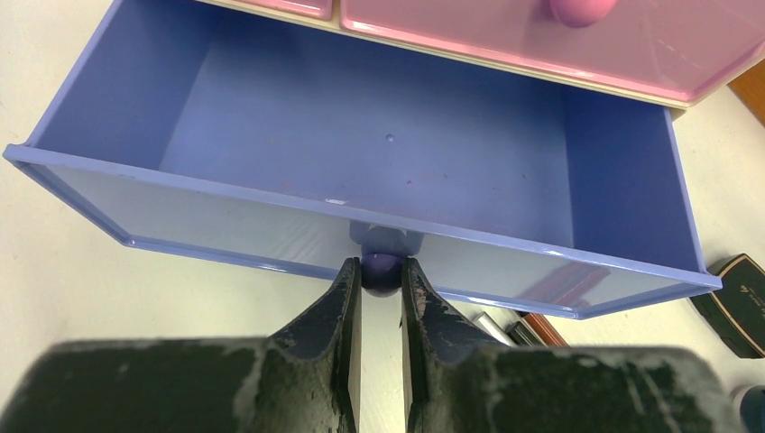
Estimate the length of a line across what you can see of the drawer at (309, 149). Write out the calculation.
True size ≈ 23.0 cm
Endpoints: (52, 104), (691, 217)
Size in pixels = sqrt((691 - 52)^2 + (217 - 104)^2) = 649 px
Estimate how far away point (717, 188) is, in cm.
36.9
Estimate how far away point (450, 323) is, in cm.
8.5
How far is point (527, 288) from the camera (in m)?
0.169
